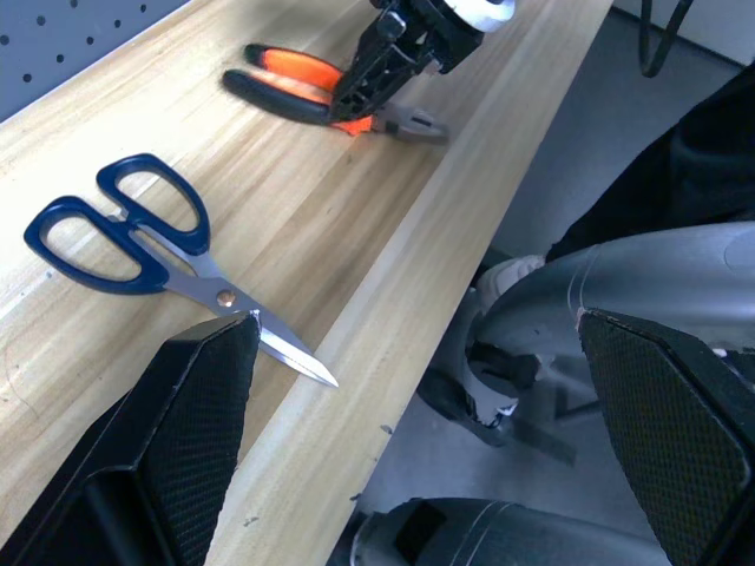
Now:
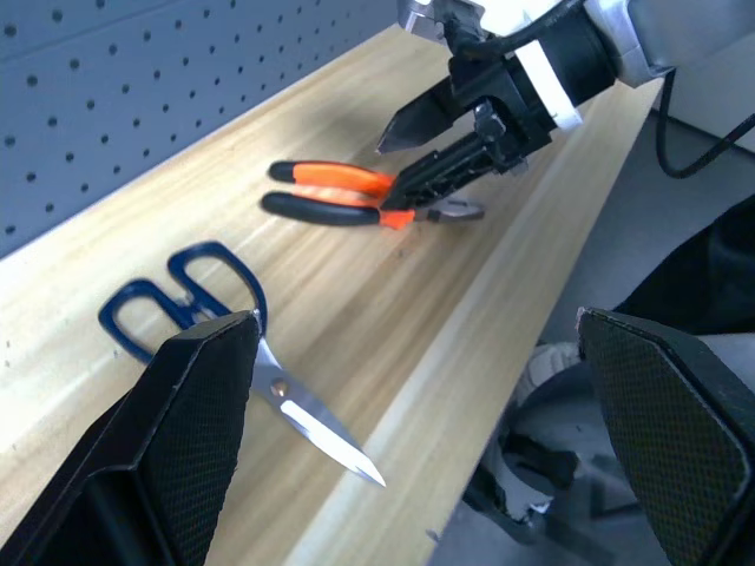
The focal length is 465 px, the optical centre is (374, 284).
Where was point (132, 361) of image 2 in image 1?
[69, 282]
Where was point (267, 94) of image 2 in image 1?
out of view
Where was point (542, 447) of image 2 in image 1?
[505, 353]
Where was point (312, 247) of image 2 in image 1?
[254, 156]
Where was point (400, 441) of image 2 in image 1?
[352, 345]
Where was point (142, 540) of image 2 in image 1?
on the gripper
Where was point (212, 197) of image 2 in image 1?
[143, 107]
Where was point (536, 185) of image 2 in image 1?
[491, 84]
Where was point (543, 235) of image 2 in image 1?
[497, 136]
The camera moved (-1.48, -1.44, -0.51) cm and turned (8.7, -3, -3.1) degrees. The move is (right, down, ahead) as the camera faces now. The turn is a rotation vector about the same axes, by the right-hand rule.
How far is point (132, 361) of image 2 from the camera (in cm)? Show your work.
In image 1: (69, 282)
Lens distortion: small
Corrected for the turn = (69, 282) rotated by (-8.7, 3, 3.1) degrees = (99, 336)
Shift in x = 99 - 132 = -33 px
Pixels from centre = 99 - 374 = -275 px
Depth = (focal length · move right - pixels from centre · move ahead) / shift = (465 · (-1.48) - (-275) · (-0.51)) / (-33) = (-688.2 - 140.25) / (-33) = -828.45 / (-33) = 25.1 cm
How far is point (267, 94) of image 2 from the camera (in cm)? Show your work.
In image 1: out of view, so can't triangulate
Depth ≈ 39.8 cm
